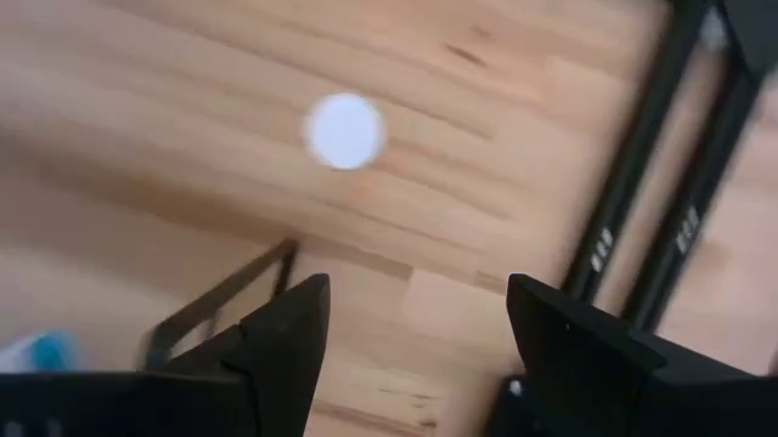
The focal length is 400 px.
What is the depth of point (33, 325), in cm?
32.6
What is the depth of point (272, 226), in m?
0.32
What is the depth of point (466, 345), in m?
0.33
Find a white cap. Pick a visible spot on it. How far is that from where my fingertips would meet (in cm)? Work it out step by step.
Where the fingertips would meet: at (422, 288), depth ≈ 10.9 cm
White cap: at (344, 123), depth ≈ 24.2 cm
Forward = object depth - fingertip depth = 24.2 - 10.9 = 13.3 cm
Right of the fingertips ≈ -3.5 cm
Down from the fingertips ≈ -7.9 cm
Total distance = √(forward² + right² + down²) = √(13.3² + (-3.5)² + (-7.9)²) = 15.9 cm
